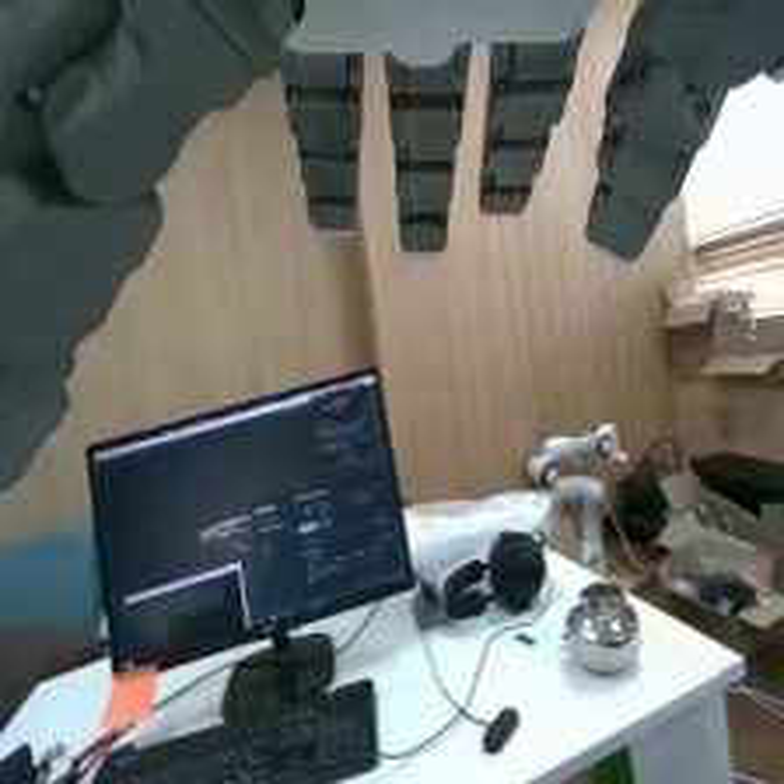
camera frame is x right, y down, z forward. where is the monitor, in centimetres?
(-32.7, 19.5, 86.1)
